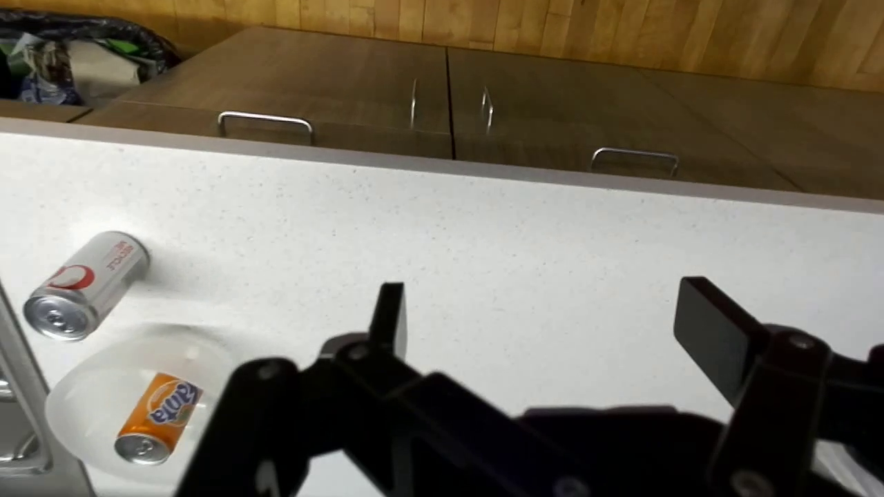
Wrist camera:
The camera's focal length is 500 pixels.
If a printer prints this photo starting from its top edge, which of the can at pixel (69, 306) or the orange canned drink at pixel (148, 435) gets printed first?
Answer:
The can.
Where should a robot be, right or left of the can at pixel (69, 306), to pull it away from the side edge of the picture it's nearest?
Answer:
Right.
